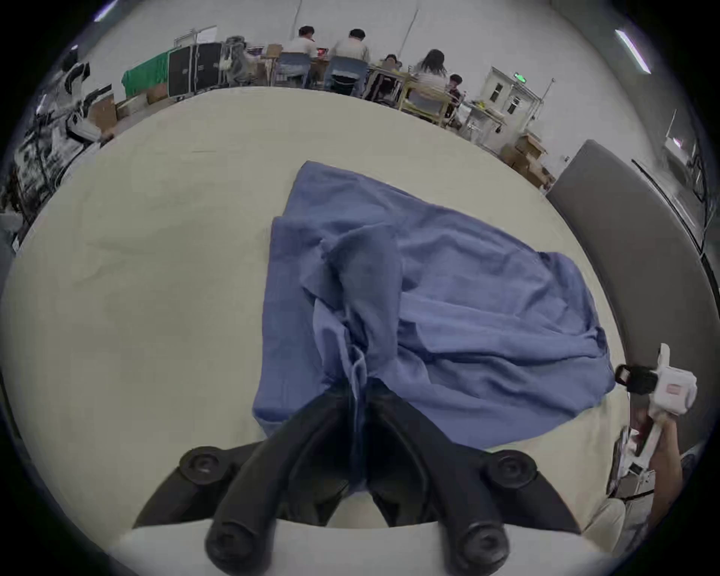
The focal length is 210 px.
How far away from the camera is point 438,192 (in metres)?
0.32

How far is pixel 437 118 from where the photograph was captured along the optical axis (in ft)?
6.29

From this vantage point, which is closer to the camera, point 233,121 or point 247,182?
point 247,182

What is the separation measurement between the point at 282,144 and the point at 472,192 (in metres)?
0.38

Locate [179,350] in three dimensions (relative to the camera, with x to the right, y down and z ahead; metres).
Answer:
(-0.146, 0.050, 0.127)

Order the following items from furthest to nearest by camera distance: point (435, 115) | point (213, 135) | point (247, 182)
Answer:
1. point (435, 115)
2. point (213, 135)
3. point (247, 182)

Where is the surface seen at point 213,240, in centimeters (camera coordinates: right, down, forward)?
(-14.6, -4.9, 17.6)

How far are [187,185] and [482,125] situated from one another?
3.20m

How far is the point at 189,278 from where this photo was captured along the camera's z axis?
0.508ft

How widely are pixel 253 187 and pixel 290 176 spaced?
0.176 feet

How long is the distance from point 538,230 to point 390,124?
52.9cm

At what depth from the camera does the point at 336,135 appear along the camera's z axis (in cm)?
36.2

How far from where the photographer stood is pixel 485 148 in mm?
4083

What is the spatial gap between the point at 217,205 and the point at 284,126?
0.956 feet

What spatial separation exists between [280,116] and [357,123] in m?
0.20

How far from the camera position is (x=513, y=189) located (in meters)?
0.56

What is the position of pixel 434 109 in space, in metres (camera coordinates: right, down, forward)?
(0.869, -2.099, 1.802)

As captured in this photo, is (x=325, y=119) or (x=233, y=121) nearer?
(x=233, y=121)

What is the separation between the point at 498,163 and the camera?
30.24 inches

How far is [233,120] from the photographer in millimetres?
334

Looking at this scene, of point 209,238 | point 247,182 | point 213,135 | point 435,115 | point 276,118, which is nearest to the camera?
point 209,238

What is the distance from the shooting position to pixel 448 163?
1.447ft

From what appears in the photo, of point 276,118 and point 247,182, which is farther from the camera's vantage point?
point 276,118
